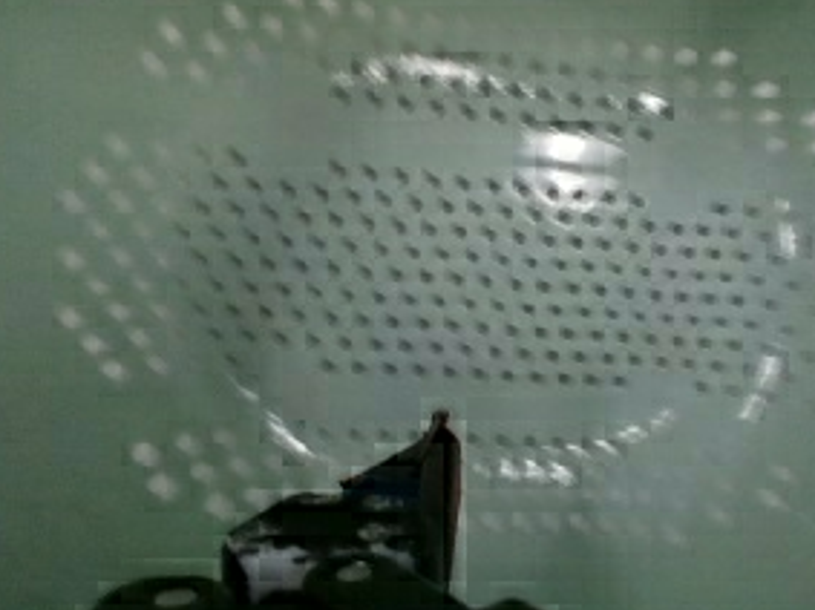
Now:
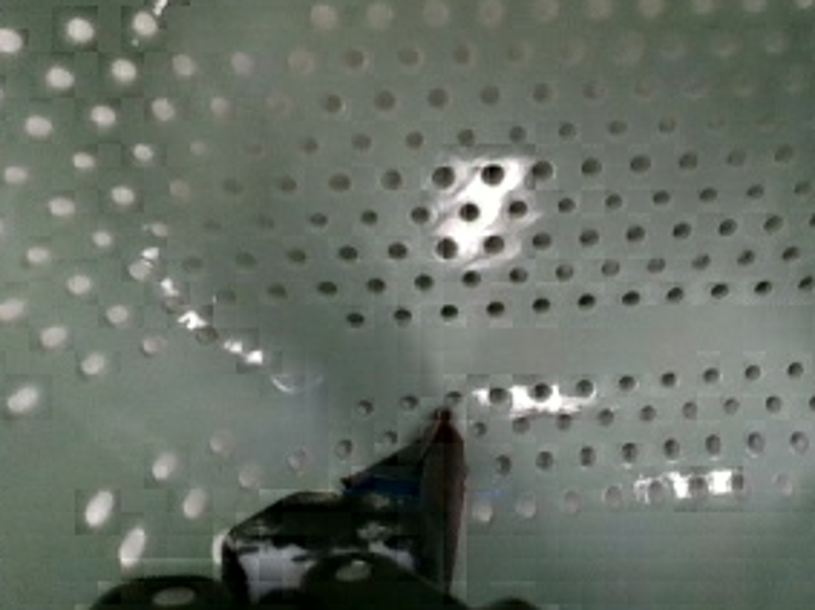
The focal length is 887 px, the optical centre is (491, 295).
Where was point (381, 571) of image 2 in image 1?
on the gripper
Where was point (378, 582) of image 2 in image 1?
on the gripper
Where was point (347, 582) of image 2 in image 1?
on the gripper
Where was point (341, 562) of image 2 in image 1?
on the gripper
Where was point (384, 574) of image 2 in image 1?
on the gripper
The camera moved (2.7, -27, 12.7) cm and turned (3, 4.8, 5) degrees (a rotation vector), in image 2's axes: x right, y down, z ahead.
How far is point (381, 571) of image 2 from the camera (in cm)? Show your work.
Same point in image 1: it moves with the camera, so can't triangulate
Depth ≈ 10.3 cm
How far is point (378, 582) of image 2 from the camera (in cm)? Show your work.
Same point in image 1: it moves with the camera, so can't triangulate
Depth ≈ 10.0 cm
